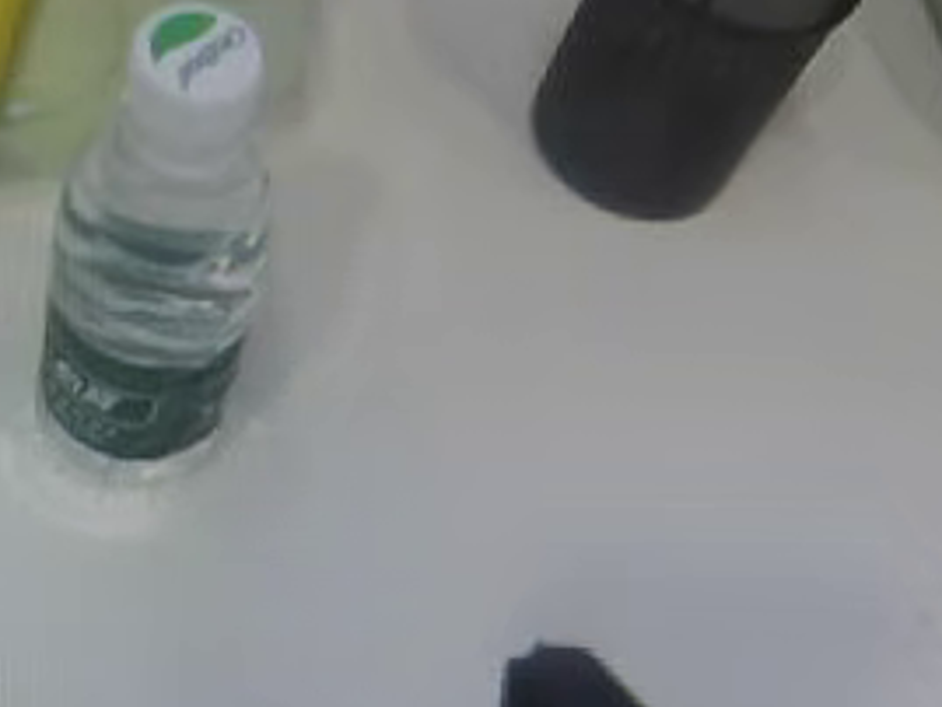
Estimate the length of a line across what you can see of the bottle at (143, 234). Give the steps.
Actual span ≈ 5.7 cm
Endpoints: (56, 224), (265, 249)
Apparent span = √((265 − 56)² + (249 − 224)²) = 210 px
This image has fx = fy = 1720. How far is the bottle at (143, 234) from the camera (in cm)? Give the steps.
Depth = focal length × actual span ÷ apparent span = 1720 × 5.7 ÷ 210 = 46.7 cm
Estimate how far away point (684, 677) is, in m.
0.541
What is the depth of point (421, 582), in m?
0.544
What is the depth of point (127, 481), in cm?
53.4
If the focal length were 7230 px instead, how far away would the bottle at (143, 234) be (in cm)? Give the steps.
Depth = focal length × actual span ÷ apparent span = 7230 × 5.7 ÷ 210 = 196.2 cm
